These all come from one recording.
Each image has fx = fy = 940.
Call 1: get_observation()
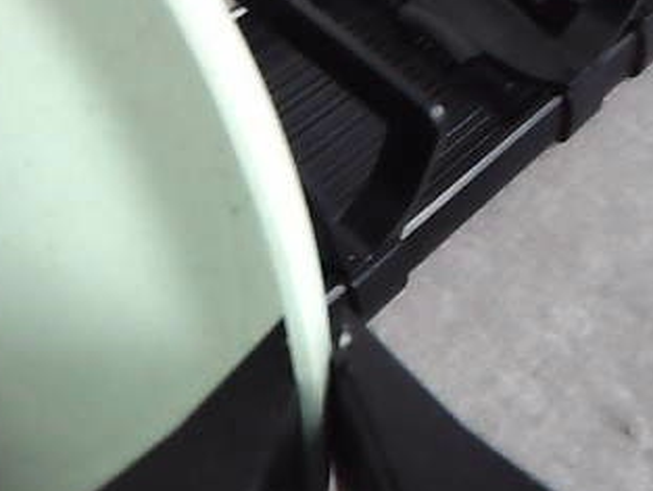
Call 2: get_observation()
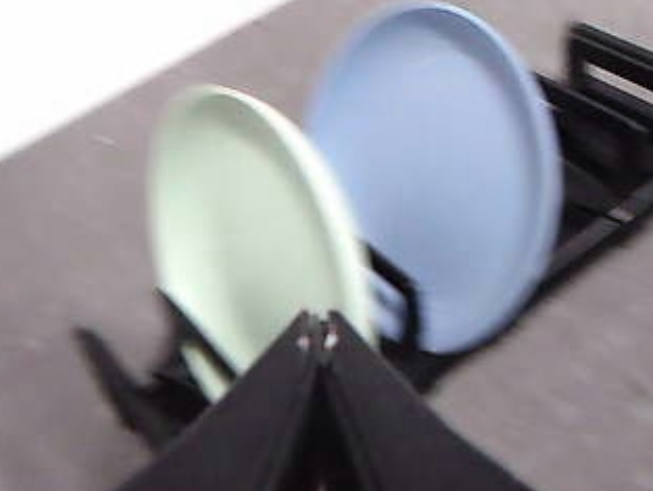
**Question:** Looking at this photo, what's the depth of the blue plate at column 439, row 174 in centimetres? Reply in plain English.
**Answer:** The blue plate at column 439, row 174 appears at a camera distance of 55.8cm.

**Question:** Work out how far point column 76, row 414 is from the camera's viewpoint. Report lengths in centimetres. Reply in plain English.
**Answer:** The camera is separated from point column 76, row 414 by 59.1cm.

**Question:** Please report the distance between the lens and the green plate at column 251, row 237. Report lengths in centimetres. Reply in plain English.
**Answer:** The green plate at column 251, row 237 appears at a camera distance of 53.1cm.

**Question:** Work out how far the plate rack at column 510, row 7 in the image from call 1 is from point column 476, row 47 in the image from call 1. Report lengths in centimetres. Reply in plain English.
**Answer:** From the plate rack at column 510, row 7 in the image from call 1 to point column 476, row 47 in the image from call 1 it is 2.1cm.

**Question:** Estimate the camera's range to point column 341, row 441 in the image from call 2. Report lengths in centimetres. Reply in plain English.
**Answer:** The z-distance from the camera to point column 341, row 441 in the image from call 2 is 10.2cm.

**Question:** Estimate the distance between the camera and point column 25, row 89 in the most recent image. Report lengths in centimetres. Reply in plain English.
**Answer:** The distance between the lens and point column 25, row 89 in the most recent image is 79.5cm.

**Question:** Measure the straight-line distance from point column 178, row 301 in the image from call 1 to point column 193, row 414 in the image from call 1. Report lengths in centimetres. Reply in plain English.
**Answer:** The Euclidean distance from point column 178, row 301 in the image from call 1 to point column 193, row 414 in the image from call 1 measures 4.2cm.

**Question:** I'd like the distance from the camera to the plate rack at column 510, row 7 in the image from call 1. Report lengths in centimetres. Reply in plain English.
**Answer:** Seen from the camera, the plate rack at column 510, row 7 in the image from call 1 lies at a depth of 34.6cm.

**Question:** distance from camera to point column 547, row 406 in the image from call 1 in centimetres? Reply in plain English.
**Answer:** As far as I can tell, point column 547, row 406 in the image from call 1 is 29.0cm from the camera.

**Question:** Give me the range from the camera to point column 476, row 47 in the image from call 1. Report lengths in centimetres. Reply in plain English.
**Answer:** The camera is separated from point column 476, row 47 in the image from call 1 by 34.3cm.

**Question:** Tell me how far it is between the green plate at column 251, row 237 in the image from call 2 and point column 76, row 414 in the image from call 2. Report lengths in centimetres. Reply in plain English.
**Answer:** The direct distance between the green plate at column 251, row 237 in the image from call 2 and point column 76, row 414 in the image from call 2 works out to 16.5cm.

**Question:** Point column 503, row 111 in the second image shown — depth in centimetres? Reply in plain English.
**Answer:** The photo places point column 503, row 111 in the second image shown at a depth of 51.4cm.

